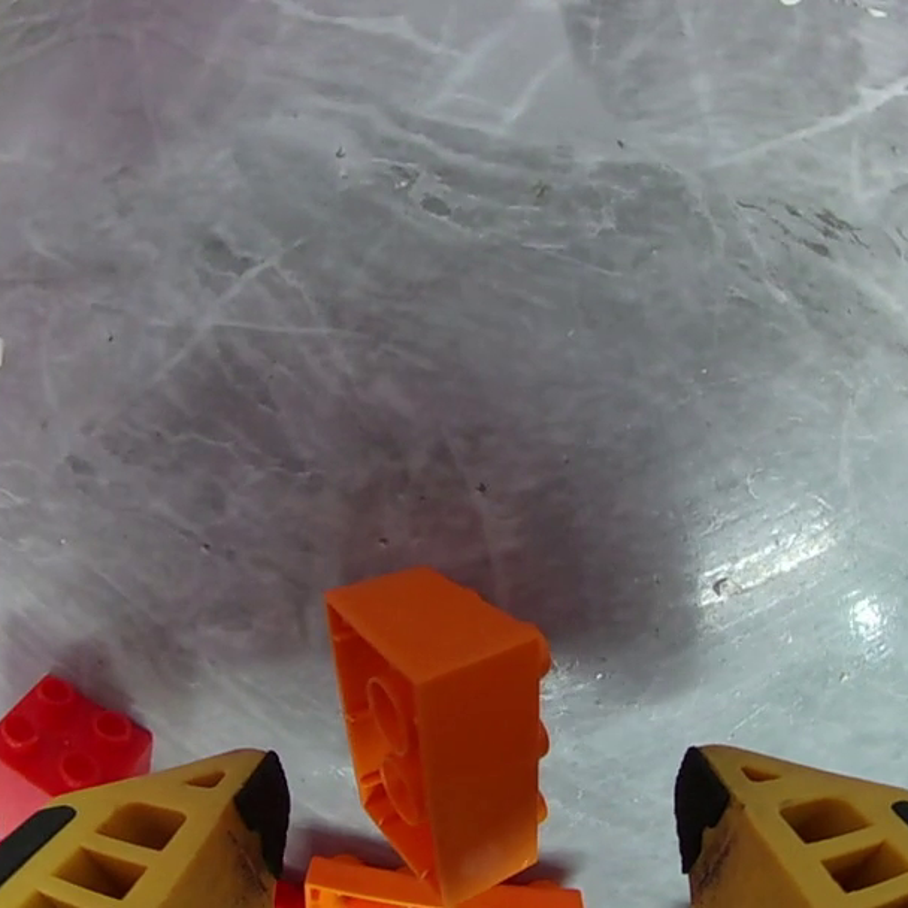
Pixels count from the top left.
Leave the leftmost of the two items and take the other. Which one gets taken, the orange lego at (438, 669) or the red lego at (57, 745)? Answer: The orange lego
Someone meant to say 'the right one' of the red lego at (57, 745) and the orange lego at (438, 669), as the camera sees them, but said 'the left one' by mistake. Which did they intend, the red lego at (57, 745) or the orange lego at (438, 669)? Answer: The orange lego
